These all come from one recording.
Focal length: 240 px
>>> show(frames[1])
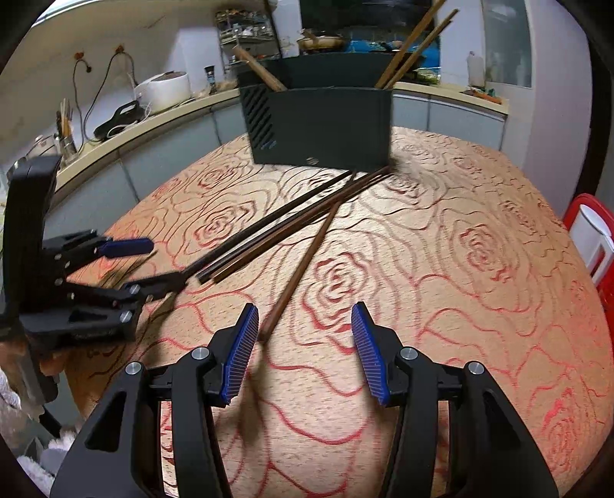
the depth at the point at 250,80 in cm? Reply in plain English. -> The photo places the point at 250,80 at a depth of 25.8 centimeters.
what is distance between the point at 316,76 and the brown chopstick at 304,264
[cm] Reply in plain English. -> The point at 316,76 and the brown chopstick at 304,264 sit about 26.4 centimeters from each other.
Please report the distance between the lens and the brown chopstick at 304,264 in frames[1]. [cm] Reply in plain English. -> The photo places the brown chopstick at 304,264 in frames[1] at a depth of 18.0 centimeters.
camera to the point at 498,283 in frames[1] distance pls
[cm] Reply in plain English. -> The distance between the lens and the point at 498,283 in frames[1] is 14.5 centimeters.
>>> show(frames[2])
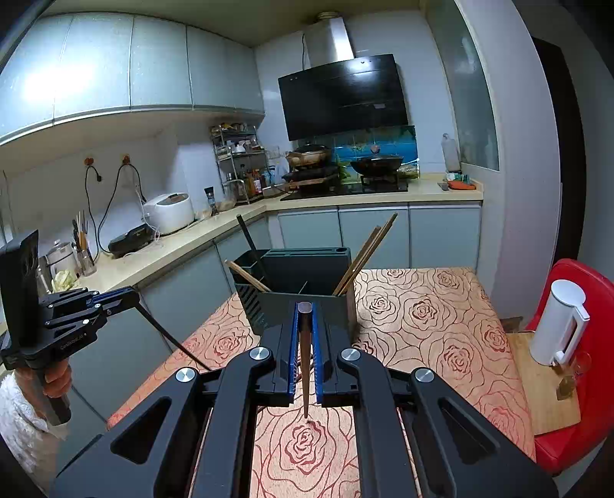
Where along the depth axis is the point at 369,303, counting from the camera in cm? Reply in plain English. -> Along the camera's viewing axis, the point at 369,303 is 50.4 centimeters out.
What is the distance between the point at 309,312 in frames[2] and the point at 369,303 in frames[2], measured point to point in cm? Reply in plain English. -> The point at 309,312 in frames[2] and the point at 369,303 in frames[2] sit about 42.4 centimeters from each other.
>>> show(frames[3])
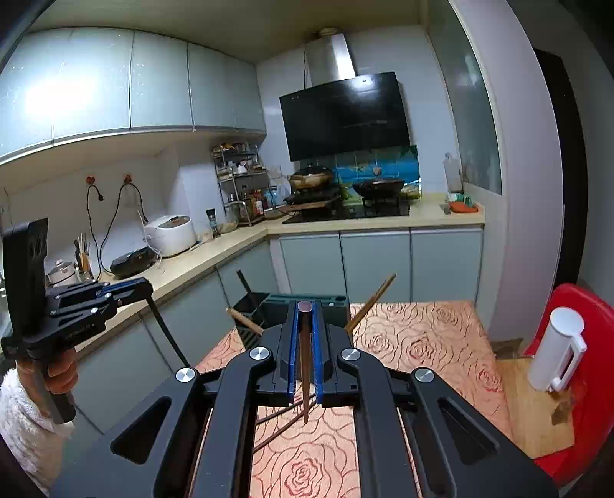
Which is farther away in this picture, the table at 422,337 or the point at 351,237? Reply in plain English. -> Comparing how far the table at 422,337 and the point at 351,237 are from the camera, the farther is the point at 351,237.
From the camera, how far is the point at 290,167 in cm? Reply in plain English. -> The point at 290,167 is at a depth of 178.6 centimeters.
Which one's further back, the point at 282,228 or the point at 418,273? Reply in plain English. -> Between the point at 282,228 and the point at 418,273, the greater distance from the camera belongs to the point at 282,228.
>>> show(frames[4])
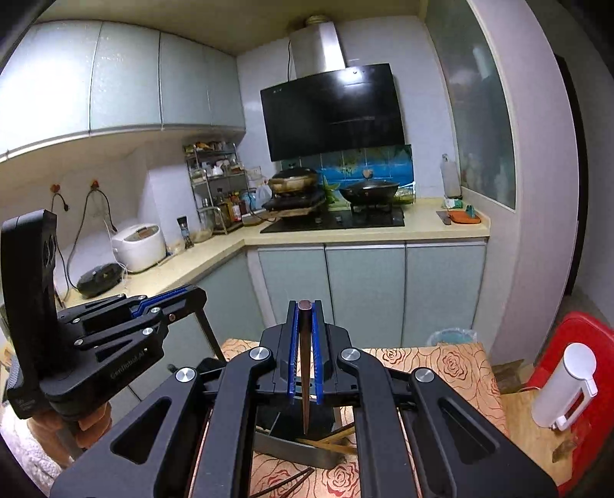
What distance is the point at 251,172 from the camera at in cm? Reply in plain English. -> Measured from the camera, the point at 251,172 is 167.7 centimeters away.
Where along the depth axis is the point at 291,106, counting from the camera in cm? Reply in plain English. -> From the viewpoint of this photo, the point at 291,106 is 128.3 centimeters away.
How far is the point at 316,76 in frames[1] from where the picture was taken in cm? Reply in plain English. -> From where the picture was taken, the point at 316,76 in frames[1] is about 26.0 centimeters away.
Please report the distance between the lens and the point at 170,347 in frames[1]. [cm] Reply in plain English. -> The point at 170,347 in frames[1] is at a depth of 13.4 centimeters.
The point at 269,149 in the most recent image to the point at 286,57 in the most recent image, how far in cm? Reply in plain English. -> Taking depth into account, the point at 269,149 in the most recent image and the point at 286,57 in the most recent image are 71.8 centimeters apart.
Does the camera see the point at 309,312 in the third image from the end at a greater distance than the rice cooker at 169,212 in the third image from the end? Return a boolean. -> false
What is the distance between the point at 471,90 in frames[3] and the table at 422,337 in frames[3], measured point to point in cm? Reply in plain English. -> The estimated distance from the table at 422,337 in frames[3] to the point at 471,90 in frames[3] is 109.0 centimeters.
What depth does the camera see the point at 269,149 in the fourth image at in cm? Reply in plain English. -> Looking through the camera, the point at 269,149 in the fourth image is about 144.0 centimeters away.
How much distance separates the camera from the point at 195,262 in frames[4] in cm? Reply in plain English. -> The depth at the point at 195,262 in frames[4] is 97.3 centimeters.
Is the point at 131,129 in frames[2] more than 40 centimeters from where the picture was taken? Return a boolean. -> true
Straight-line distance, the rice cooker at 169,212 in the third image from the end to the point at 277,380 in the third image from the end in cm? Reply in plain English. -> The distance separating the rice cooker at 169,212 in the third image from the end and the point at 277,380 in the third image from the end is roughly 127.4 centimeters.
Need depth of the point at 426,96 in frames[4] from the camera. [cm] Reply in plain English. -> The point at 426,96 in frames[4] appears at a camera distance of 108.4 centimeters.
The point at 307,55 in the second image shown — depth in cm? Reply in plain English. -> From where the picture was taken, the point at 307,55 in the second image shown is about 130.7 centimeters away.
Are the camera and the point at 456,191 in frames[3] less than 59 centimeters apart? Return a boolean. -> false
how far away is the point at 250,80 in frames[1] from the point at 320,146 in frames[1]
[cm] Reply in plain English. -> Measured point to point, the point at 320,146 in frames[1] and the point at 250,80 in frames[1] are 13.9 centimeters apart.
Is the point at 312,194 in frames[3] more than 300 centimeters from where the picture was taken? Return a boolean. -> false
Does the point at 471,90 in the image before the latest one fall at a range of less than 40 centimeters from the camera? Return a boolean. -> false
